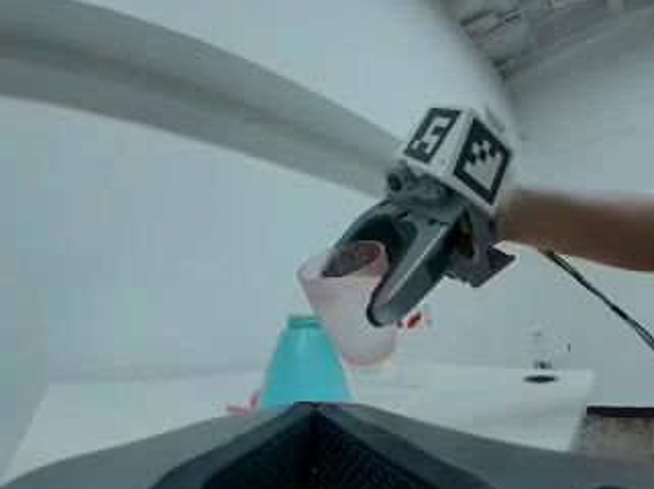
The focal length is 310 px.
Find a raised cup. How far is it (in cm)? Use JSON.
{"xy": [351, 304], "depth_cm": 24.4}
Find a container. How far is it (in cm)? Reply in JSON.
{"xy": [300, 357], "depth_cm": 20.5}
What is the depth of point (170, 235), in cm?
67.8
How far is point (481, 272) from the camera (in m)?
0.275
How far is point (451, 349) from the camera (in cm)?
136.7
